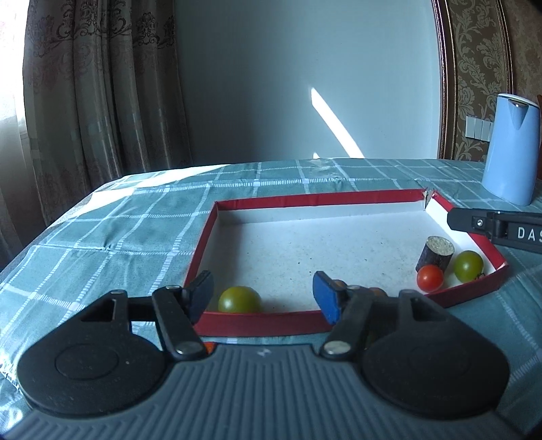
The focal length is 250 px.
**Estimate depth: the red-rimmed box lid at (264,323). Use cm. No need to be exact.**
17

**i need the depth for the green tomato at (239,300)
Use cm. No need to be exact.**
18

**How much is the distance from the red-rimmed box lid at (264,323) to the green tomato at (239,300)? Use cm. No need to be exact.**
3

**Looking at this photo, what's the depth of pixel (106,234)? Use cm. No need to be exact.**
34

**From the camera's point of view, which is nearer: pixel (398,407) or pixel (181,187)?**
pixel (398,407)

